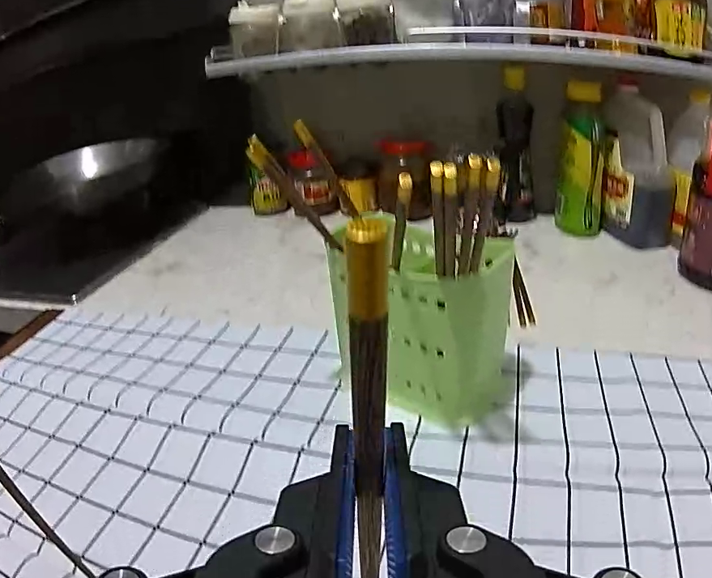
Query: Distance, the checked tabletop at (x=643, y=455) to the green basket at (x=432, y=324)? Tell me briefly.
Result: About 19.8 centimetres.
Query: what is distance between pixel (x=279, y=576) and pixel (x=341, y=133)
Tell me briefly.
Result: ~85.6 centimetres
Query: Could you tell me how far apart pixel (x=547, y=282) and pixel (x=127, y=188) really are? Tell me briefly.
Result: Around 67.9 centimetres, point to point.
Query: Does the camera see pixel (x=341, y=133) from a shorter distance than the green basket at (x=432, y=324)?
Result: no
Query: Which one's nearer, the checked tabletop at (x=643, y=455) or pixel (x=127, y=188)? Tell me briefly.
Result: Looks like the checked tabletop at (x=643, y=455).
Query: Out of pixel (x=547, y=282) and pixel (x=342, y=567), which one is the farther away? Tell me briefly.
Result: Looks like pixel (x=547, y=282).
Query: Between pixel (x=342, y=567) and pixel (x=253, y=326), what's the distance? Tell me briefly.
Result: approx 49.4 centimetres
